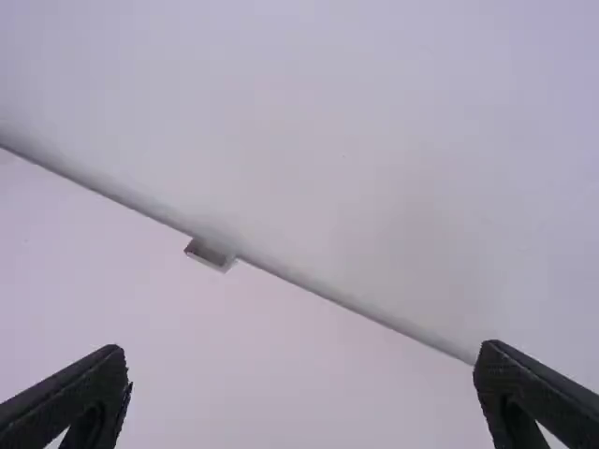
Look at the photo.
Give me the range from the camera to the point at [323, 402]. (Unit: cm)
Looks like 40.6cm.
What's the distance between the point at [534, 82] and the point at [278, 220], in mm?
Approximately 300mm.
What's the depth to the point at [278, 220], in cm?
Around 47.0cm.
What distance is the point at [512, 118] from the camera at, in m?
Estimated at 0.306m.
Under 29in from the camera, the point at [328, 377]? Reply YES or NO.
YES
